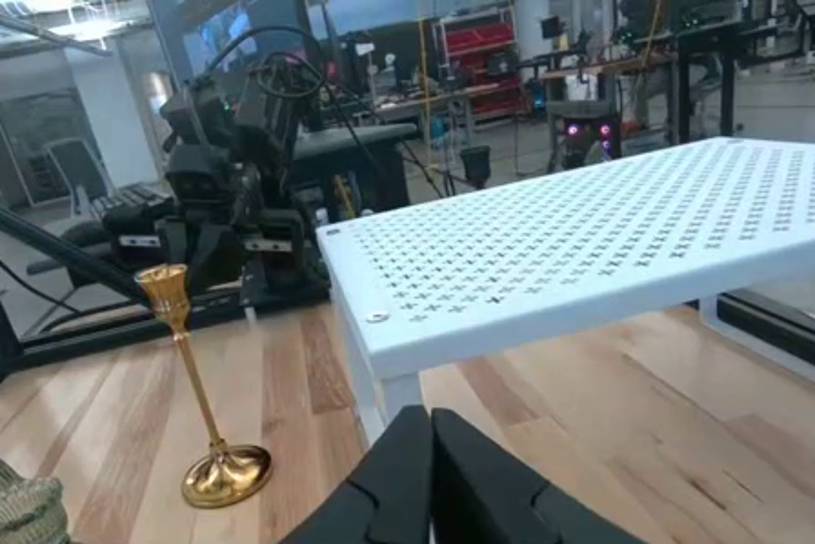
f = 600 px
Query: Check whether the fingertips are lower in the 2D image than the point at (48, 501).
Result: No.
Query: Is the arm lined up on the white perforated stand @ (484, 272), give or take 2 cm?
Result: No
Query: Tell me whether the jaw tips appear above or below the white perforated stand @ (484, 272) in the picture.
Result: The jaw tips appear below the white perforated stand @ (484, 272) in the picture.
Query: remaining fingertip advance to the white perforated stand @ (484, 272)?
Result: Close to 17 cm.
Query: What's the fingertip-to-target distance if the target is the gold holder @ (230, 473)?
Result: 34 cm from the fingertips.
